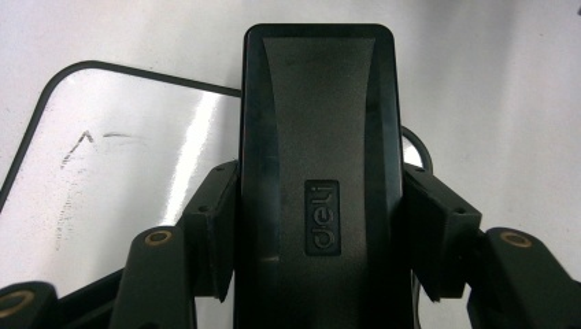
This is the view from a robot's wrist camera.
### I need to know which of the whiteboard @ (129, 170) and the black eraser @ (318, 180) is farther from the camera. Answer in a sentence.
It's the whiteboard.

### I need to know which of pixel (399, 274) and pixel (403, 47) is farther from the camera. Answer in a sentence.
It's pixel (403, 47).

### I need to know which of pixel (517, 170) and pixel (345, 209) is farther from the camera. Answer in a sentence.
It's pixel (517, 170).

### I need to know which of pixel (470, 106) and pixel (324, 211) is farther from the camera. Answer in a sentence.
It's pixel (470, 106).

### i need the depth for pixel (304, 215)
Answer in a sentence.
Its depth is about 7.8 centimetres.

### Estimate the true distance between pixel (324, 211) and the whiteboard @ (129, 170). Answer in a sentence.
I get 8.4 centimetres.

